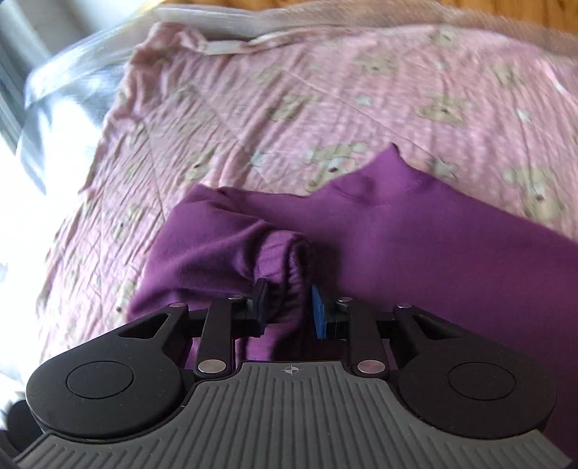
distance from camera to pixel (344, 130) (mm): 248
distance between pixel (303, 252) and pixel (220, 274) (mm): 46
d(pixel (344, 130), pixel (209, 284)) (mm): 190
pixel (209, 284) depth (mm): 139
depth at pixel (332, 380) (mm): 53
